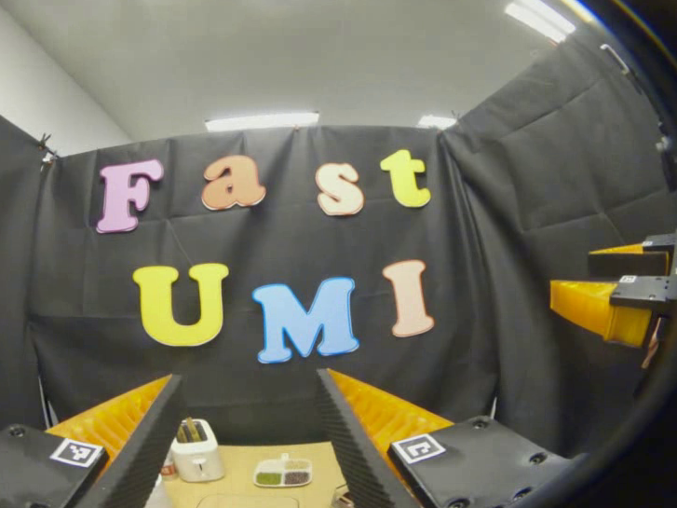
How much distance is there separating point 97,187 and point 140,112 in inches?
91.42

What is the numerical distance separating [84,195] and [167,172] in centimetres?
42.7

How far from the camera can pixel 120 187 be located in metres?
0.983

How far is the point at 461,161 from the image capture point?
42.18 inches

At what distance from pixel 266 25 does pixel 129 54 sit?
4.150 feet

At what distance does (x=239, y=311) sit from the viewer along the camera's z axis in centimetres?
100.9

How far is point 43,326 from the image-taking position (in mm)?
743

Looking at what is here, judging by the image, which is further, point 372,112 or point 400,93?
point 372,112

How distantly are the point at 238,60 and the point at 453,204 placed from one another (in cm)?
241.5

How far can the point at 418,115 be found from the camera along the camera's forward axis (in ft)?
10.232

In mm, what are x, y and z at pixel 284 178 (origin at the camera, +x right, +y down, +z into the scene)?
(-205, -341, 1135)

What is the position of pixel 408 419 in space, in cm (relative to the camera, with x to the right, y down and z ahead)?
(3.8, 8.3, 11.4)

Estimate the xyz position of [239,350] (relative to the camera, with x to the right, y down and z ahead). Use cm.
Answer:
(-34.0, 40.4, 99.0)

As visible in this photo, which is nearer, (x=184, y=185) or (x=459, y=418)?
(x=459, y=418)

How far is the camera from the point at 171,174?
3.465 feet

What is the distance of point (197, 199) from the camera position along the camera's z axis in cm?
105.3

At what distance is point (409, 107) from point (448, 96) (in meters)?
0.517

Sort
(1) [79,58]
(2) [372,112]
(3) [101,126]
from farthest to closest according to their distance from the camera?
(2) [372,112]
(3) [101,126]
(1) [79,58]

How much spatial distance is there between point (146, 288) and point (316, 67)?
2.684m

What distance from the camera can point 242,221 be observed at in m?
1.068

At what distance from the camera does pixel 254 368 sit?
3.259 feet

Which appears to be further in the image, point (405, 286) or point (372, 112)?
point (372, 112)

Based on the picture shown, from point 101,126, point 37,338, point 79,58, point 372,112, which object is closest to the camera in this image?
point 37,338
